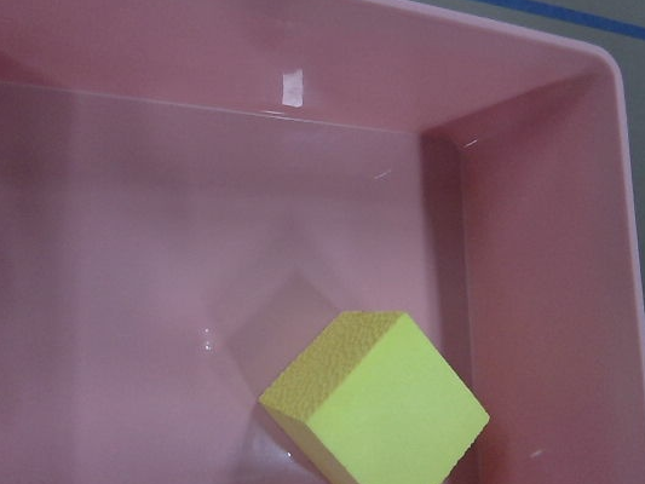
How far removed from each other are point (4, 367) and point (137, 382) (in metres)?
0.051

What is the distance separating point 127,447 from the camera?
234 mm

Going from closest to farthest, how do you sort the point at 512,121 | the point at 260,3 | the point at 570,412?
the point at 260,3
the point at 570,412
the point at 512,121

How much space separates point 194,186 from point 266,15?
0.092 m

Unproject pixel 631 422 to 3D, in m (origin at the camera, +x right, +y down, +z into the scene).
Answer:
(0.124, 0.073, 0.225)

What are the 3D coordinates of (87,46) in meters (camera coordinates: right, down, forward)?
(-0.088, -0.073, 0.210)

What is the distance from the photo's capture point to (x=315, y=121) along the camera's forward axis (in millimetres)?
288

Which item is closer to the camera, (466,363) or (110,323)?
(110,323)

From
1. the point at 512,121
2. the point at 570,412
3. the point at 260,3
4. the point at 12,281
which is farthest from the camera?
the point at 512,121

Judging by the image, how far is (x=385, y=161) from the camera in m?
0.302

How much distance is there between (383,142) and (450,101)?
4.5cm

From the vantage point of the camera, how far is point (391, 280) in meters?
0.296

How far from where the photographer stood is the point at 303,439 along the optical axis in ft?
0.773

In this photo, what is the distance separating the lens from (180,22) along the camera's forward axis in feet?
0.651

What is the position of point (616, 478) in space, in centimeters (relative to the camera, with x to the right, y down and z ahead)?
(12.1, 9.7, 23.0)

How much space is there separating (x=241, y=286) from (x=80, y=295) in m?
0.069

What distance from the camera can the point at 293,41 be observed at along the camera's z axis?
21.4 cm

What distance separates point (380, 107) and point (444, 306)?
0.113 meters

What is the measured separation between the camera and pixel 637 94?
0.400 metres

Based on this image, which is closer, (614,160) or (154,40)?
(154,40)

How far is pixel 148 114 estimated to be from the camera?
0.835ft

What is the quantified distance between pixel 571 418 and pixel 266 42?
0.208 meters

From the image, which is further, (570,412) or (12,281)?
(570,412)
